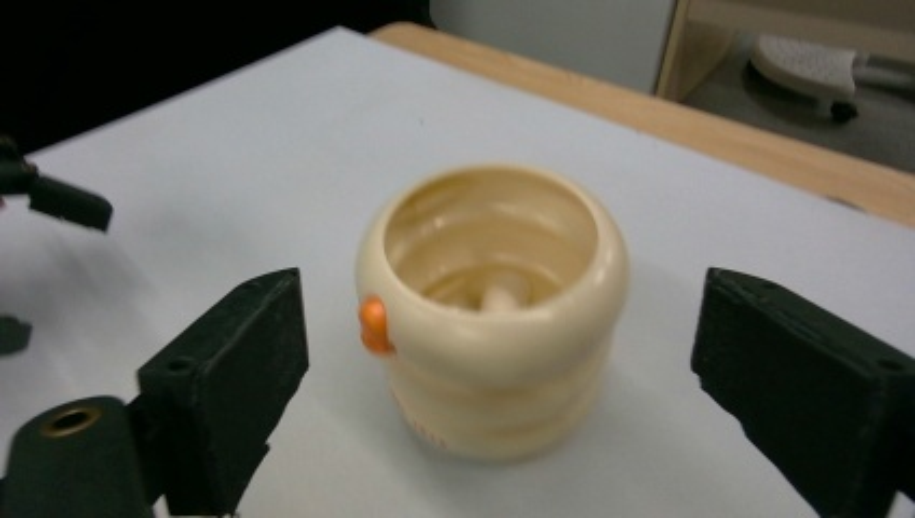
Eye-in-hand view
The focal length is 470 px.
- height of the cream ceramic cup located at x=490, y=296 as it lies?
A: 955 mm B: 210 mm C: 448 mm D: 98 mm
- D: 98 mm
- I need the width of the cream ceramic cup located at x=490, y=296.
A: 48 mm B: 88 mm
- B: 88 mm
